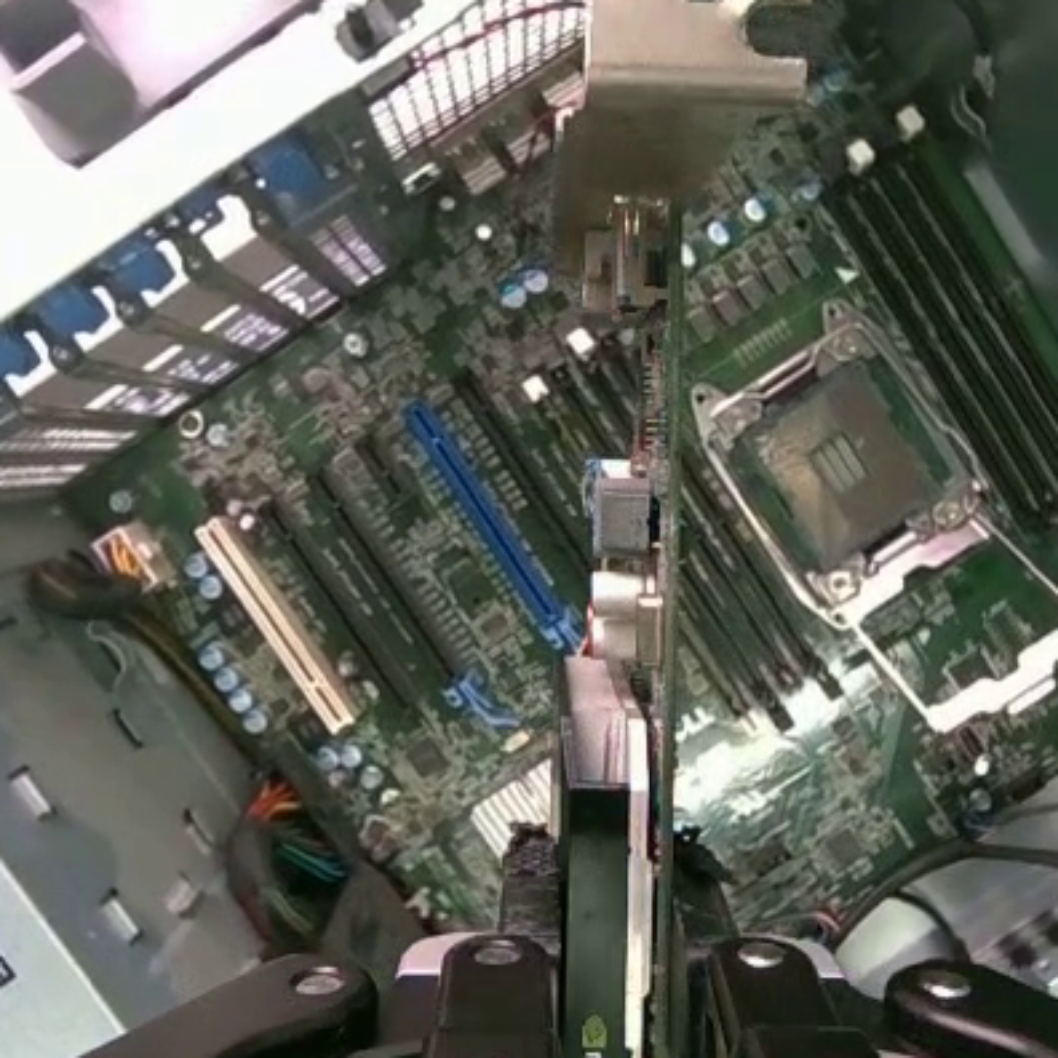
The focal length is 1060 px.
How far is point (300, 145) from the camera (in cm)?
24.8
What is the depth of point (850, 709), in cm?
38.4
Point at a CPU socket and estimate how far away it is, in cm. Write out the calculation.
Location: (837, 455)
Edges: (776, 367), (1014, 712)
Size in the image = sqrt((1014 - 776)^2 + (712 - 367)^2) = 419 px
Real size ≈ 14.0 cm
Depth = focal length * real size / size in the image = 1060 * 14.0 / 419 = 35.4 cm
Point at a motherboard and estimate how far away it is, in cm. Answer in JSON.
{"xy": [920, 524], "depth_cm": 37.6}
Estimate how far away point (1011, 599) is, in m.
0.383
